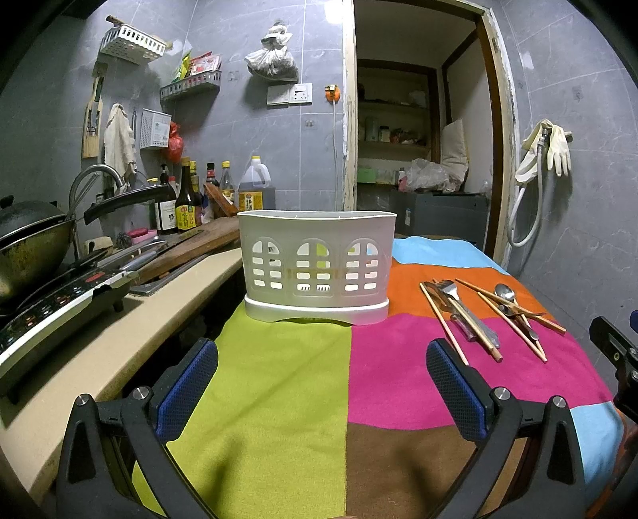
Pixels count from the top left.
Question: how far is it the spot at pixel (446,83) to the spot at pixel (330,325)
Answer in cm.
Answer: 230.4 centimeters

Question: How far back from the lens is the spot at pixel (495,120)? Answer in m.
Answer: 0.760 meters

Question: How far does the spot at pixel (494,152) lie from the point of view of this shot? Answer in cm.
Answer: 83.7 centimeters

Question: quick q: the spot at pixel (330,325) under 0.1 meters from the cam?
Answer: no

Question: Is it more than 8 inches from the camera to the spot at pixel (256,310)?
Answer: yes

